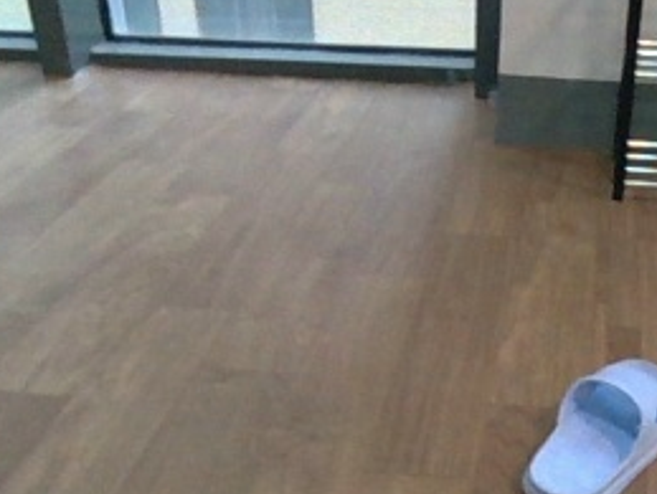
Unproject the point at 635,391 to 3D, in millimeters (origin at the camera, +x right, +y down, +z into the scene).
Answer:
(279, 130, 888)

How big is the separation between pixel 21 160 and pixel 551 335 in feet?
3.267

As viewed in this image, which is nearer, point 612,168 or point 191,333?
point 191,333

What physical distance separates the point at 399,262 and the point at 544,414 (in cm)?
39.2

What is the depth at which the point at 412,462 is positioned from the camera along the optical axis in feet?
3.065

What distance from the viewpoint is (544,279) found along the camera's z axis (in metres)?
1.254

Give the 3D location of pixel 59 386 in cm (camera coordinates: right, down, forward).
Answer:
(-28.0, 15.0, 111.4)

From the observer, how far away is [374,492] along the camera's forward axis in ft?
2.951

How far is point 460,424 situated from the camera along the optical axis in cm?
98.4

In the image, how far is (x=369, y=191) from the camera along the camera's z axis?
1.557 meters

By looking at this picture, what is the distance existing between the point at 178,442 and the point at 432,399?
10.02 inches

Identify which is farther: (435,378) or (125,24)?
(125,24)

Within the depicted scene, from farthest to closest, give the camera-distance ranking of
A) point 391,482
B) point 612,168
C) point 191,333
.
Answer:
point 612,168 > point 191,333 > point 391,482

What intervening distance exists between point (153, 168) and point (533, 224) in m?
0.628

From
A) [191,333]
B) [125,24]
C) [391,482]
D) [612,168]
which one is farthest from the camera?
[125,24]

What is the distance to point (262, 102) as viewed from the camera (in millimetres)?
1985

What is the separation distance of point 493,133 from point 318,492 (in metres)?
1.005

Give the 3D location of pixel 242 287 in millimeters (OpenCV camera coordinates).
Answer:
(-103, 53, 1295)

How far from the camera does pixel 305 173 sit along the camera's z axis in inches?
64.39

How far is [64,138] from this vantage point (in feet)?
6.069

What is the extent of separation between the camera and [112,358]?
116.1cm

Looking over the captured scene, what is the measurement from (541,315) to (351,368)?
243 mm
